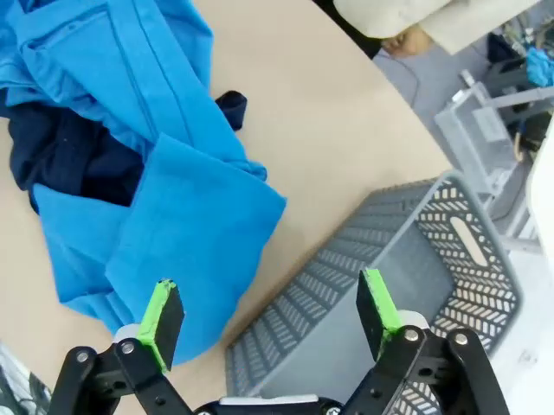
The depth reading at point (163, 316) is 11.0 centimeters.
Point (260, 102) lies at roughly 33.1 centimeters from the camera.
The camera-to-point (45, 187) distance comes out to 24.2 centimeters.
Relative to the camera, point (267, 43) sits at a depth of 33.0 centimeters.
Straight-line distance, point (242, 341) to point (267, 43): 33.3 centimeters.
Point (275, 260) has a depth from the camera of 34.1 centimeters.
